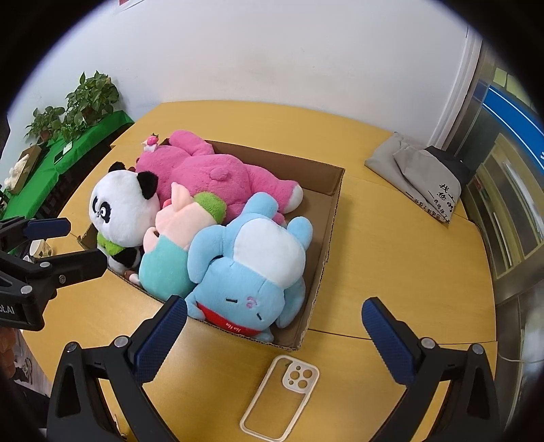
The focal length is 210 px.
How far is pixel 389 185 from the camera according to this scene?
1.577 feet

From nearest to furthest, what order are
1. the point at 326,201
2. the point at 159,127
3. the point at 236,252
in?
the point at 236,252
the point at 326,201
the point at 159,127

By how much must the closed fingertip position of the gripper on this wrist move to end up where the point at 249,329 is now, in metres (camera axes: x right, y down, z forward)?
(-0.028, 0.068, 0.086)

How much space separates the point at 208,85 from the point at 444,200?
948 mm

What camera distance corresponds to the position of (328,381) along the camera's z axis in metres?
0.25

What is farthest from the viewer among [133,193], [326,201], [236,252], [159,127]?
[159,127]

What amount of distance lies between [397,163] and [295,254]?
0.49m

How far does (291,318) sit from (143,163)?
392 mm

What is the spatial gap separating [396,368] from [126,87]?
1.28 m

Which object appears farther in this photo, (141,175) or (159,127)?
(159,127)

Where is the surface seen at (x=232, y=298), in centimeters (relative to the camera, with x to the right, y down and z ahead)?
(-4.0, 6.3, 20.0)

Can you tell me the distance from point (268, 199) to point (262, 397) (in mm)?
276

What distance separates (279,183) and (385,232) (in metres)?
0.24

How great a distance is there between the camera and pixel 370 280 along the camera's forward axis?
333 millimetres

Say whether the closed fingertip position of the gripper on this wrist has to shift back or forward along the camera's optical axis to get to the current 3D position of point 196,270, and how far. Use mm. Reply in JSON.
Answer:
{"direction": "forward", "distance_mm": 79}

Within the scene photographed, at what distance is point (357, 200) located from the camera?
438 millimetres

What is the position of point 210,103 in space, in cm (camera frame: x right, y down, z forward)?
(-25.4, -53.1, 69.3)

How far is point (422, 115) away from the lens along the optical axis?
0.58 metres

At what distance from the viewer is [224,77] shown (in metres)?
0.65

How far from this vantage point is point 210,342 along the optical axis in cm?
27.0

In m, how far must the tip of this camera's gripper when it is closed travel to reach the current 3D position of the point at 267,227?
0.09

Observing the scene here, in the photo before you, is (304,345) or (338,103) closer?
(304,345)

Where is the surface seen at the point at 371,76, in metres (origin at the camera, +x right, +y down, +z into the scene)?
(0.358, -0.580, 0.533)

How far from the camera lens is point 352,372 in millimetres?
254

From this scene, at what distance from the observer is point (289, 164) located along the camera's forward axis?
410 mm

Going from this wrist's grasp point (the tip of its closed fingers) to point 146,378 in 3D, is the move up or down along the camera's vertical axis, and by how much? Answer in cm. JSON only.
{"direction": "down", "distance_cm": 2.1}

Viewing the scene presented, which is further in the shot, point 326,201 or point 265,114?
point 265,114
